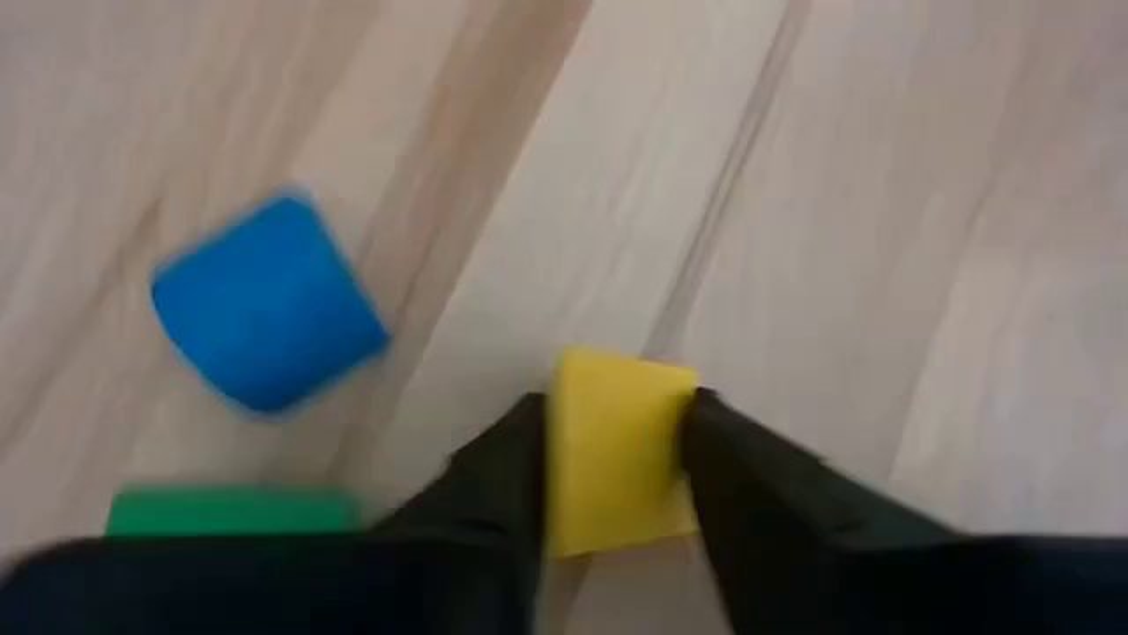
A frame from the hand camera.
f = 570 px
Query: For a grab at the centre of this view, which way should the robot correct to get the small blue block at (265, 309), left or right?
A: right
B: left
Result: B
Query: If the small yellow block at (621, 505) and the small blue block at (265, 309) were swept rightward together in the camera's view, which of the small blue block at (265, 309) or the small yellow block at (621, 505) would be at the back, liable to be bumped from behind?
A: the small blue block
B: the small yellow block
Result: A
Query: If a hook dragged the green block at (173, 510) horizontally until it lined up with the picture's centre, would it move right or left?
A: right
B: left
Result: A
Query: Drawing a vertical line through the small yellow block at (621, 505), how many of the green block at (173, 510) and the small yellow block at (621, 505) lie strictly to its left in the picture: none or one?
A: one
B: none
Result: A
